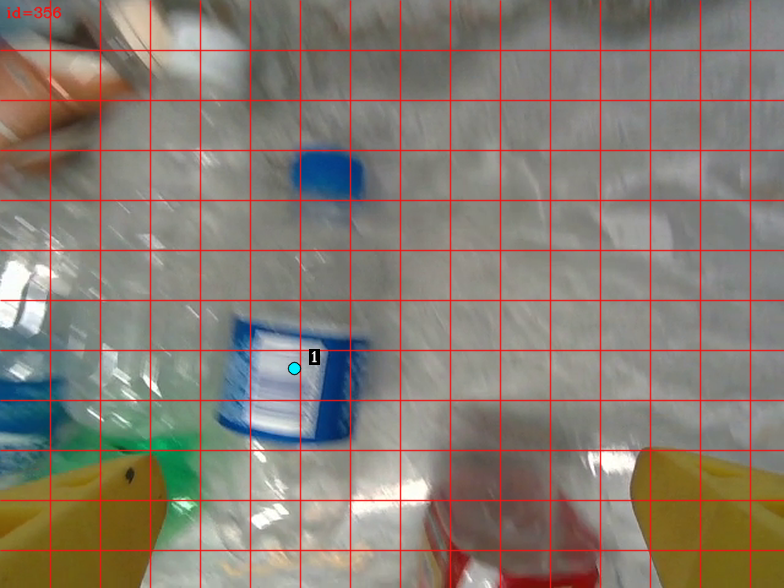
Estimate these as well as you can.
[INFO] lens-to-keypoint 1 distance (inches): 6.7
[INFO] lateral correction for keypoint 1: left
